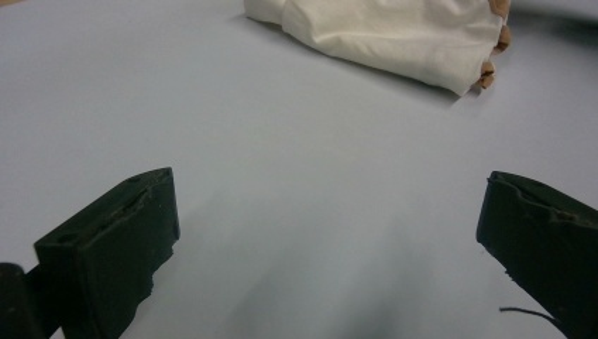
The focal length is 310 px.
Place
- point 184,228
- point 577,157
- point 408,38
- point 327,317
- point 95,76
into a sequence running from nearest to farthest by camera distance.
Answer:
point 327,317 → point 184,228 → point 577,157 → point 95,76 → point 408,38

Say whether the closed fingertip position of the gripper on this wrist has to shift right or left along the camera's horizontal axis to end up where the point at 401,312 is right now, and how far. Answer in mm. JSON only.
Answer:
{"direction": "right", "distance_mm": 31}

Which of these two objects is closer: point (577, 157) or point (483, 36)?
point (577, 157)

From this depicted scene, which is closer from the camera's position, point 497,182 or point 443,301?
point 497,182

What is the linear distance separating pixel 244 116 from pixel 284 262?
101 mm

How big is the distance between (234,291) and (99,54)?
0.223 m

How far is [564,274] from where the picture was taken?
0.064m

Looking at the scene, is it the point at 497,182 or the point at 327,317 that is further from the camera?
the point at 327,317

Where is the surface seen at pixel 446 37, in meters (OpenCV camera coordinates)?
(0.117, -0.106, 0.243)

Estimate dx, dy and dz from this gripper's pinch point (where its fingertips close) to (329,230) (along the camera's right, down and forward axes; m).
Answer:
(0.005, 0.021, 0.031)

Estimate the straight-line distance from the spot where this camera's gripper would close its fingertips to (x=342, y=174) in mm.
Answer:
57

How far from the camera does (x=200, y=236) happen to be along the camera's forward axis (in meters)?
0.139

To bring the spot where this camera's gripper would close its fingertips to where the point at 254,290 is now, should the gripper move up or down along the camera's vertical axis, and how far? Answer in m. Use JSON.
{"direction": "down", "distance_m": 0.042}

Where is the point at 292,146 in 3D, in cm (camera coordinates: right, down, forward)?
(-0.4, -1.4, 18.1)

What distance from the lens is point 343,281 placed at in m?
0.129

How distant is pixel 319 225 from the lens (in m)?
0.146

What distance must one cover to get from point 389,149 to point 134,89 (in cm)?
17.5

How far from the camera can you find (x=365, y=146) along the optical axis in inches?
7.26

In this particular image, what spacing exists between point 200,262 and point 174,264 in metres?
0.011

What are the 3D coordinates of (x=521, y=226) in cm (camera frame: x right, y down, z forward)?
(5.4, 1.4, 7.4)

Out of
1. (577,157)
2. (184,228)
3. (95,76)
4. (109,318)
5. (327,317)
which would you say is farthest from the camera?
(95,76)

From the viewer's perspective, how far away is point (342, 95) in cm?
21.7

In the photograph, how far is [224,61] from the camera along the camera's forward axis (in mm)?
240

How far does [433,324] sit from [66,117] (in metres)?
0.228

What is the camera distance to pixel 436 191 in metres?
0.164

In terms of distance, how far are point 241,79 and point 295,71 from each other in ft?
0.137

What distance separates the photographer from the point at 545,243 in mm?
68
